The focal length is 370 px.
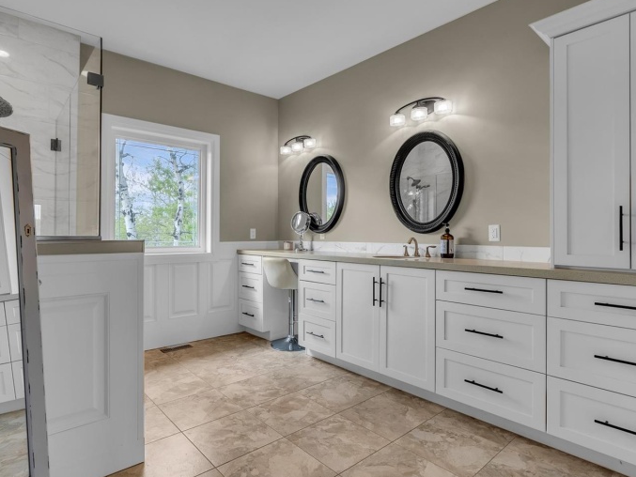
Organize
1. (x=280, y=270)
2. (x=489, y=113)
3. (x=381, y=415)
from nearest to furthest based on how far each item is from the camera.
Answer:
(x=381, y=415)
(x=489, y=113)
(x=280, y=270)

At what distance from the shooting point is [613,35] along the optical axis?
5.94 feet

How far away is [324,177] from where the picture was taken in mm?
3950

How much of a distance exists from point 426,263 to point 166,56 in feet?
9.87

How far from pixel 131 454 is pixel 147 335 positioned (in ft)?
6.26

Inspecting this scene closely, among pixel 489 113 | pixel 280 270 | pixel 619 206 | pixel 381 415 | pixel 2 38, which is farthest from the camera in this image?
pixel 280 270

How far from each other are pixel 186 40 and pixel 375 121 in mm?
1804

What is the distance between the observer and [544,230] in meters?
2.44

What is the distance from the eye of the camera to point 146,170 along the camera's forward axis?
3.64 metres

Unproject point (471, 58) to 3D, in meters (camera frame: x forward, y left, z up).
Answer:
(2.80, -1.14, 1.34)

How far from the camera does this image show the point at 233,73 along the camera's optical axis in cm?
382

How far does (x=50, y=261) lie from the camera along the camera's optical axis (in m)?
1.45

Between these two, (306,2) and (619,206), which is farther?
(306,2)

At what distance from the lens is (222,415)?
2.22 metres

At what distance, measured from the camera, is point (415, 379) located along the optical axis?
95.9 inches

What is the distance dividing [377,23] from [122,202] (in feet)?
9.02

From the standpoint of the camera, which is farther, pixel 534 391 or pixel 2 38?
pixel 534 391

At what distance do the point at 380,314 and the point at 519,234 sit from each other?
3.53 feet

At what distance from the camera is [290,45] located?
327 centimetres

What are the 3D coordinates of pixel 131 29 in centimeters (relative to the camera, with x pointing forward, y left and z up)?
(296, 152, 170)

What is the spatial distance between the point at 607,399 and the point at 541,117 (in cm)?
168

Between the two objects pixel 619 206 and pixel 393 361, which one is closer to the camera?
pixel 619 206

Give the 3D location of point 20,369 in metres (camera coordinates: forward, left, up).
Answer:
(1.30, 1.07, -0.47)
